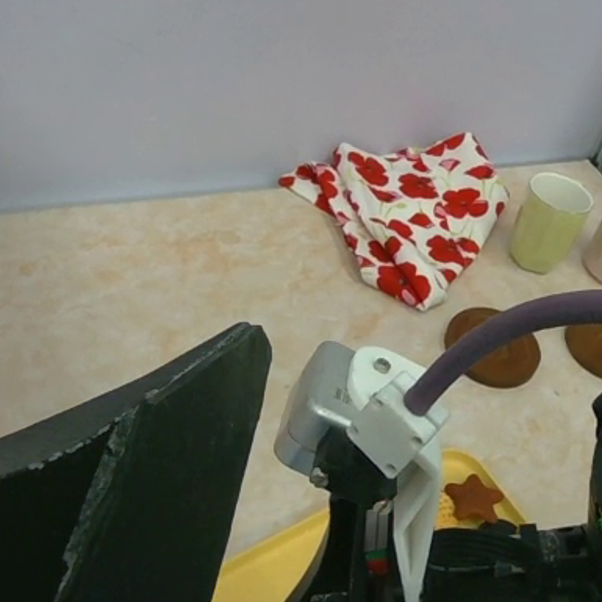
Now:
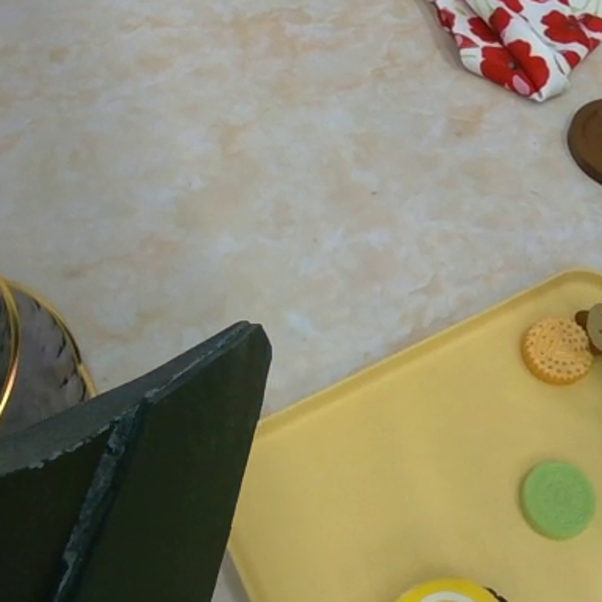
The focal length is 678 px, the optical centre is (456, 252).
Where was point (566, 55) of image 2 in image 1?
[445, 273]
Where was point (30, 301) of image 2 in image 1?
hidden
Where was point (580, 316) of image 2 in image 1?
[449, 488]
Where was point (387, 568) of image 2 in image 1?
out of view
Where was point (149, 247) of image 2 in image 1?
hidden
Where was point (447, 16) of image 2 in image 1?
[352, 240]
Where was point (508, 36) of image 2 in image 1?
[399, 259]
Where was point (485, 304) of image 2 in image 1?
hidden
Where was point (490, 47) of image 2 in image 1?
[384, 266]
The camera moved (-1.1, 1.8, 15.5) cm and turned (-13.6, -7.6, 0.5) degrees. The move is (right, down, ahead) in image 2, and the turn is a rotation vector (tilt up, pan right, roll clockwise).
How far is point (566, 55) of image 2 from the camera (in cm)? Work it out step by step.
Match in image 1: (445, 273)
Lens distortion: small
Without the rotation = (445, 273) rotated by (13.6, 7.6, -0.5) degrees = (536, 109)
Parallax in y = 109 - 55 = 54 px
Pixels from centre = 109 - 252 = -143 px
Depth = (focal length * move down - pixels from centre * move ahead) / parallax = (678 * 1.8 - (-143) * 15.5) / 54 = (1220.4 - (-2216.5)) / 54 = 3436.9 / 54 = 63.6 cm
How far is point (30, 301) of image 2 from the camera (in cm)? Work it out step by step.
Match in image 1: hidden, so can't triangulate
Depth by eye ≈ 37.7 cm
